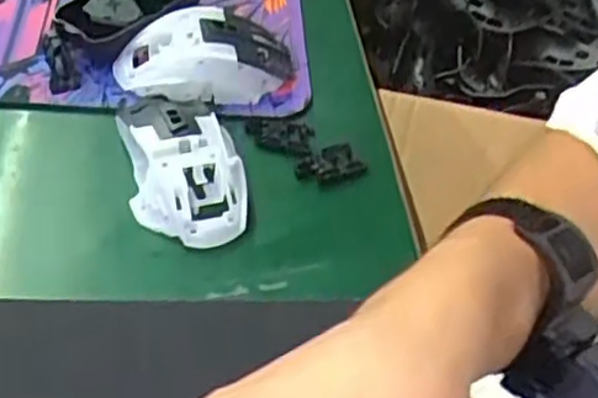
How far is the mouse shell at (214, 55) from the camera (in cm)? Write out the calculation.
Edge pixels: (119, 54), (294, 73)
Physical span ≈ 11.7 cm
Apparent span = √((294 - 119)² + (73 - 54)²) = 176 px
Focal length ≈ 800 px
Depth = focal length · physical span / apparent span = 800 · 11.7 / 176 = 53.2 cm
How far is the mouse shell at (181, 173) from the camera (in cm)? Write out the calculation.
Edge pixels: (193, 101), (193, 249)
Physical span ≈ 8.6 cm
Apparent span = 249 - 101 = 148 px
Depth = focal length · physical span / apparent span = 800 · 8.6 / 148 = 46.5 cm
